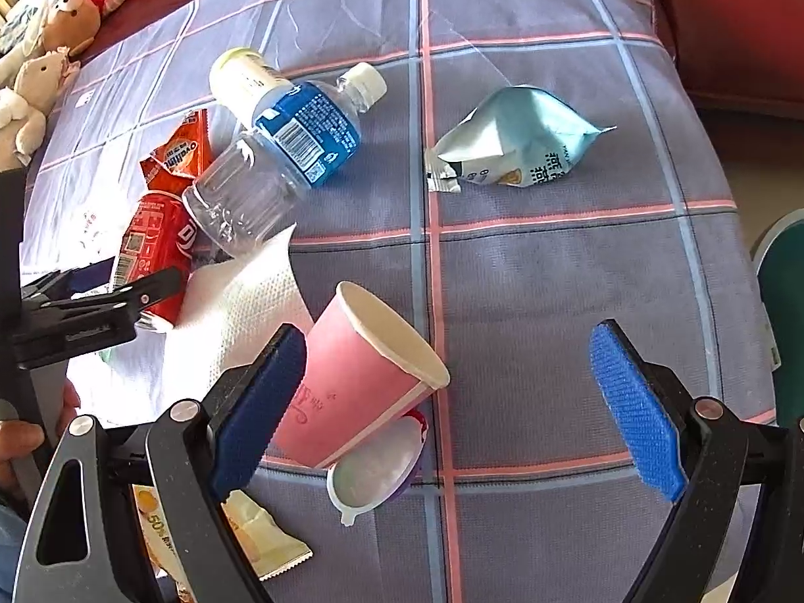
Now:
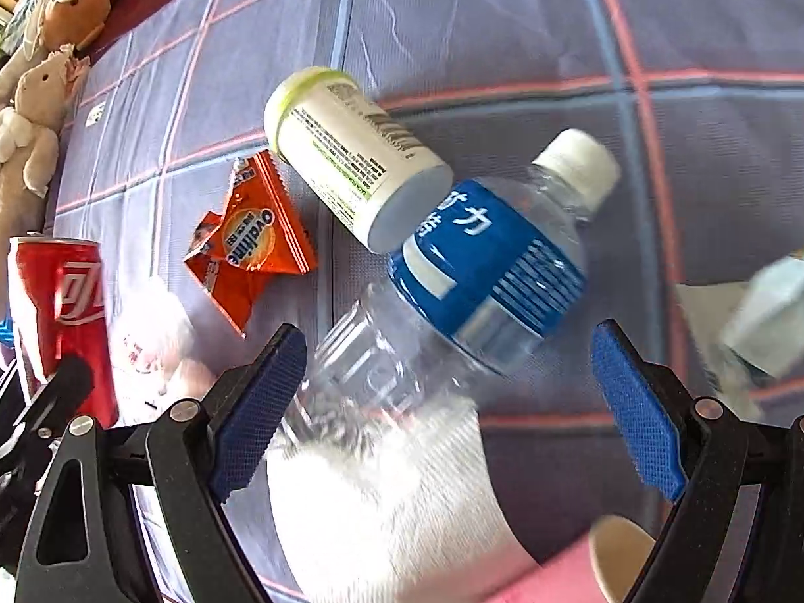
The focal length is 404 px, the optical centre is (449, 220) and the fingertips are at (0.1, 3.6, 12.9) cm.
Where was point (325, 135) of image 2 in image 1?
[240, 74]
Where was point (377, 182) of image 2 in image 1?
[259, 90]
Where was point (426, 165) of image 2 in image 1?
[286, 83]
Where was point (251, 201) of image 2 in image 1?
[188, 136]
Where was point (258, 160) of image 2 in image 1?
[199, 112]
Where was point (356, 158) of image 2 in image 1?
[252, 81]
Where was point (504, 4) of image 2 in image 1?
[361, 20]
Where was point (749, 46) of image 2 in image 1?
[516, 25]
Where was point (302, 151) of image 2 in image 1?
[227, 84]
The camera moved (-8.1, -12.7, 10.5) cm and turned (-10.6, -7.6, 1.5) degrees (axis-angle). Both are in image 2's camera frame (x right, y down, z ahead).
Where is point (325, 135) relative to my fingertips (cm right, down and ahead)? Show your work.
Match in image 1: (240, 74)
Lens distortion: too large to triangulate
Depth ~ 16.6 cm
Right of the camera ~ -5.4 cm
Down from the camera ~ -3.7 cm
From the fingertips = (right, down, depth) - fingertips = (-5.4, -3.7, 16.6) - (0.1, 3.6, 12.9) = (-5.5, -7.3, 3.7) cm
Between the fingers? no
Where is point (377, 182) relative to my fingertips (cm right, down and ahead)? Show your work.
Match in image 1: (259, 90)
Lens distortion: too large to triangulate
Depth ~ 15.5 cm
Right of the camera = (x - centre x) * depth / focal length = (377 - 449) * 15.5 / 404 = -2.8 cm
Down from the camera = (y - centre y) * depth / focal length = (182 - 220) * 15.5 / 404 = -1.5 cm
From the fingertips = (right, down, depth) - fingertips = (-2.8, -1.5, 15.5) - (0.1, 3.6, 12.9) = (-2.9, -5.1, 2.6) cm
Between the fingers? no
